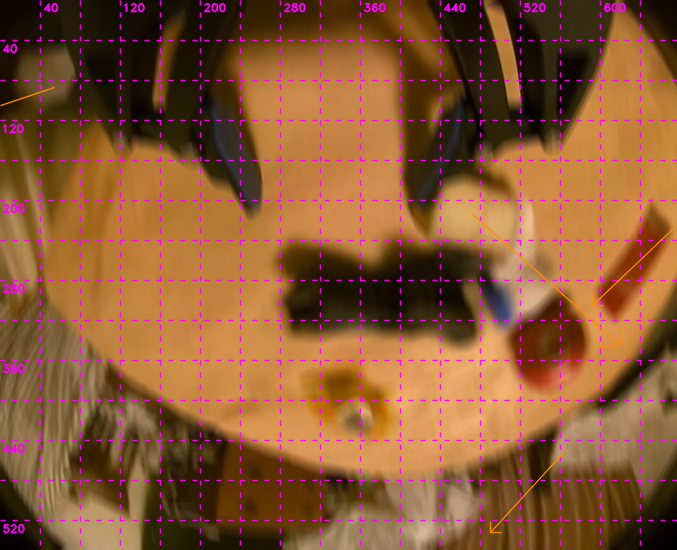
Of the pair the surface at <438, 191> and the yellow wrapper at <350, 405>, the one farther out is the yellow wrapper at <350, 405>.
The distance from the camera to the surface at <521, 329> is 0.178 meters.
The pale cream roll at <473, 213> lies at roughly 0.097 meters from the camera.
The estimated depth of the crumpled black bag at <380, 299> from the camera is 0.127 meters.
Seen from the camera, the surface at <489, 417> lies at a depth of 0.355 meters.
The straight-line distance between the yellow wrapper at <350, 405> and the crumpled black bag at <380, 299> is 0.120 meters.
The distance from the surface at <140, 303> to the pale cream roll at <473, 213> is 0.222 meters.
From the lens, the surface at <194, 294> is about 0.152 meters away.
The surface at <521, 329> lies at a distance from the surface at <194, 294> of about 0.258 meters.
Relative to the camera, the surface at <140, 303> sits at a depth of 0.157 meters.
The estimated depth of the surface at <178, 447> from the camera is 0.674 meters.
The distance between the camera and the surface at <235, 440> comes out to 0.867 meters.
